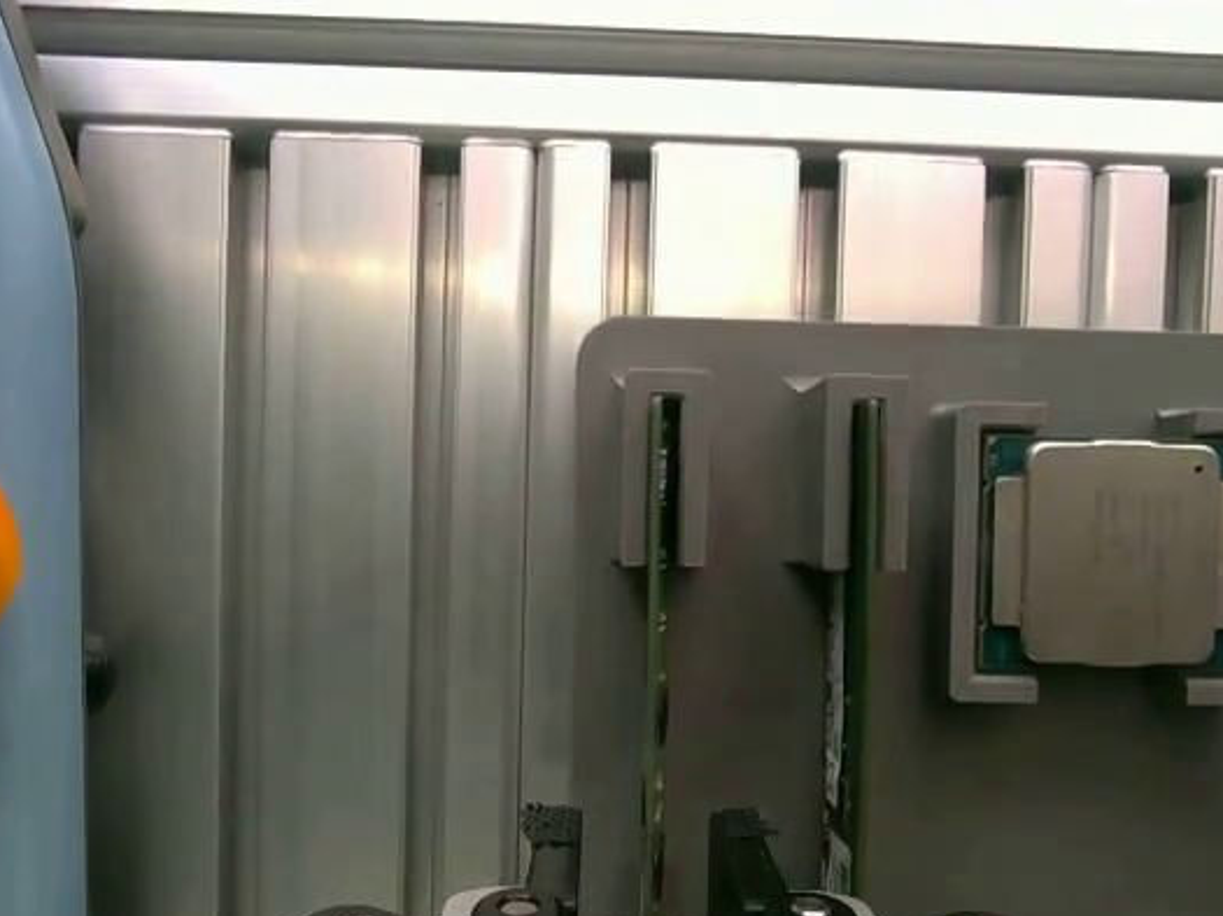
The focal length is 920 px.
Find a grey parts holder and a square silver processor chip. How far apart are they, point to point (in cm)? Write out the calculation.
Grey parts holder: pixel (1119, 812), depth ≈ 19.0 cm
Square silver processor chip: pixel (1119, 513), depth ≈ 17.4 cm
Offset in the image plane ≈ 6.2 cm
Depth offset = 19.0 − 17.4 = 1.6 cm
Straight-line distance = √(offset in the image plane² + depth offset²) = √(6.2² + 1.6²) = 6.4 cm
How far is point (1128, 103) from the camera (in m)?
0.195
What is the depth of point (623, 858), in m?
0.189
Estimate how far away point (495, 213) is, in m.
0.192
